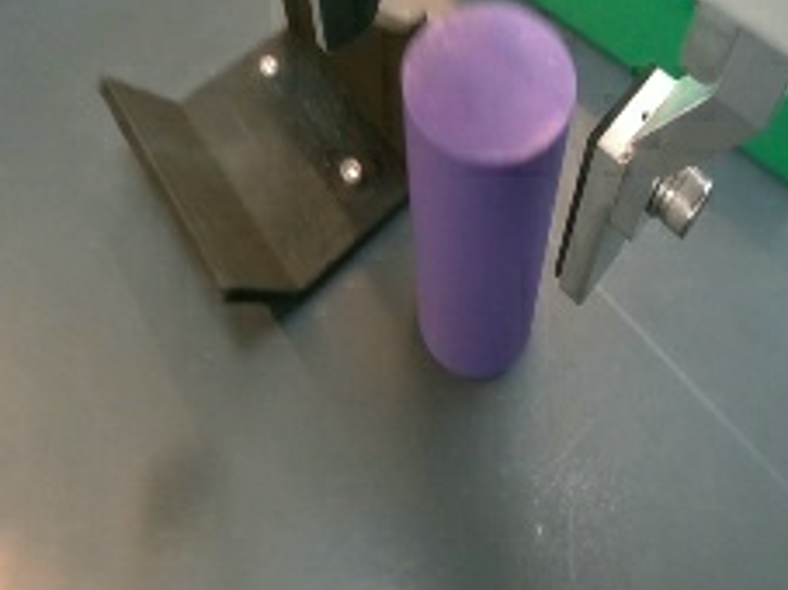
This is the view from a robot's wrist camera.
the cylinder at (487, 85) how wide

4.2 cm

